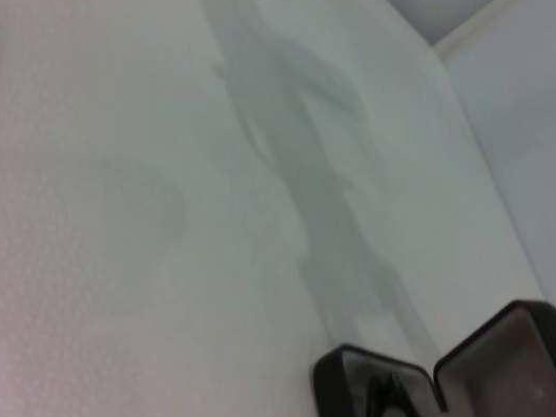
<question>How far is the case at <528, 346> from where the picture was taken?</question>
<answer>22.9 cm</answer>
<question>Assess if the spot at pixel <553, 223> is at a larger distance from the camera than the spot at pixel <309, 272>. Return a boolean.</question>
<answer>true</answer>
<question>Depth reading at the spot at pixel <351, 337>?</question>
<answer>26.9 cm</answer>
